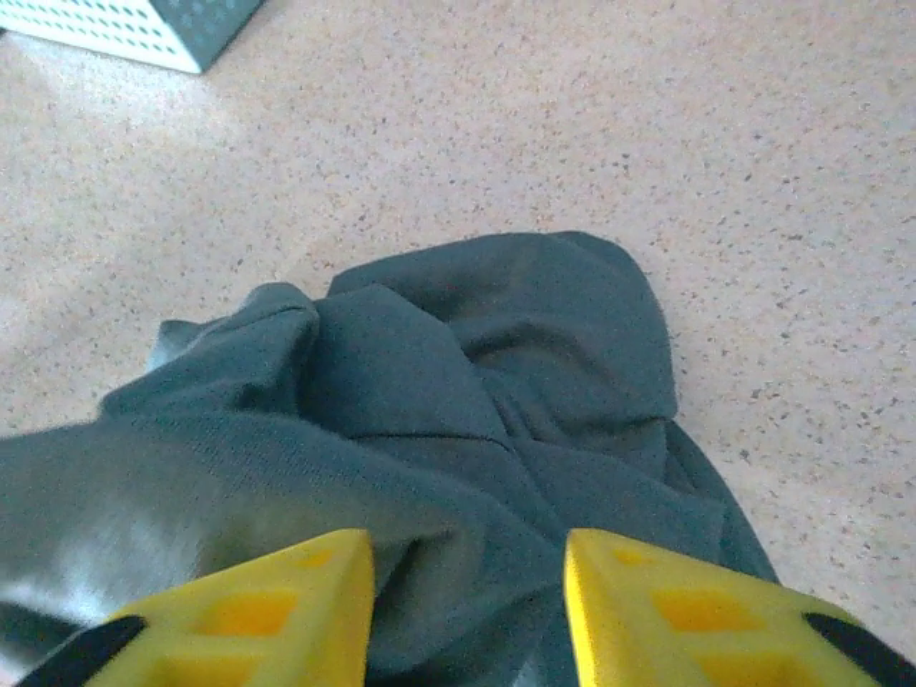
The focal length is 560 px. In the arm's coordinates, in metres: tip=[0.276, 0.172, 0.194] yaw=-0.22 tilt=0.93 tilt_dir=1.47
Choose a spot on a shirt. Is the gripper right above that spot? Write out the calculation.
Shirt: at (487, 372)
Spot straight below the gripper: (499, 578)
Error right in the picture ≈ -0.008 m
Error up in the picture ≈ 0.080 m
Picture right, in the arm's axes = (cos(yaw), sin(yaw)) = (cos(-0.22), sin(-0.22)) = (0.976, -0.218)
Picture up, in the arm's axes = (-sin(yaw), cos(yaw)) = (0.218, 0.976)
Move = error right · picture right + error up · picture up = -0.008 · (0.976, -0.218) + 0.080 · (0.218, 0.976) = (0.010, 0.080) m
Goal = tip + move = (0.276, 0.172) + (0.010, 0.080) = (0.286, 0.252) m
Distance to move = √(0.010² + 0.080²) = 0.081 m
Lined up (within 0.02 m)? 0.081 ≥ 0.02, so no
